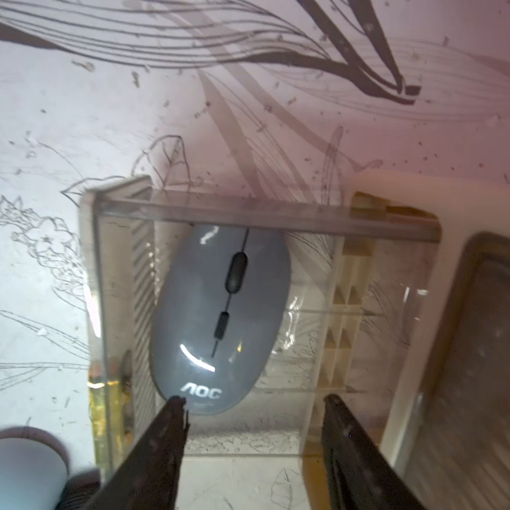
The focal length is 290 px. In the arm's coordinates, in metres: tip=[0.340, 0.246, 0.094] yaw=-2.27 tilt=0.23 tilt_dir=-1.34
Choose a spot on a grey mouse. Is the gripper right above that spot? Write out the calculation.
Grey mouse: at (225, 291)
Going straight down, the gripper lands at: (242, 334)
Gap right in the picture ≈ -0.007 m
Gap up in the picture ≈ 0.021 m
Picture right, in the arm's axes = (cos(yaw), sin(yaw)) = (cos(-2.27), sin(-2.27)) = (-0.644, -0.765)
Picture up, in the arm's axes = (-sin(yaw), cos(yaw)) = (0.765, -0.644)
Move = gap right × picture right + gap up × picture up = -0.007 × (-0.644, -0.765) + 0.021 × (0.765, -0.644) = (0.021, -0.008) m
Target = tip + move = (0.340, 0.246) + (0.021, -0.008) = (0.361, 0.238) m
Distance to move = √(0.021² + (-0.008)²) = 0.022 m
Lined up (within 0.02 m)? 0.022 ≥ 0.02, so no
